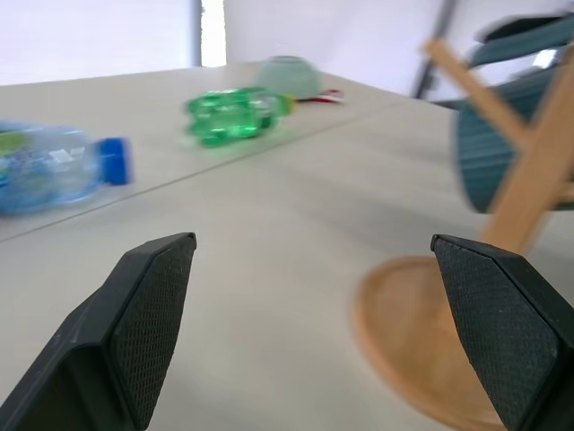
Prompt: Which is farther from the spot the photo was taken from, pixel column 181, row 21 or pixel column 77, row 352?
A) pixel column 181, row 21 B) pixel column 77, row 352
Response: A

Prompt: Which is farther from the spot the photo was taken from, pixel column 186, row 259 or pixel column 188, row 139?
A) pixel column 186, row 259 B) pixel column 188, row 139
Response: B

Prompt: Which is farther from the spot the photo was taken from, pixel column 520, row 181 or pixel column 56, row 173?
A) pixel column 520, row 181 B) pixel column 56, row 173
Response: B

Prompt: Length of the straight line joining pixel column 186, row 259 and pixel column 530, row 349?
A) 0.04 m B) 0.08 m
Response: B

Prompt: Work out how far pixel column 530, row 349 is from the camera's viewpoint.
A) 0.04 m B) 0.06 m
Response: B

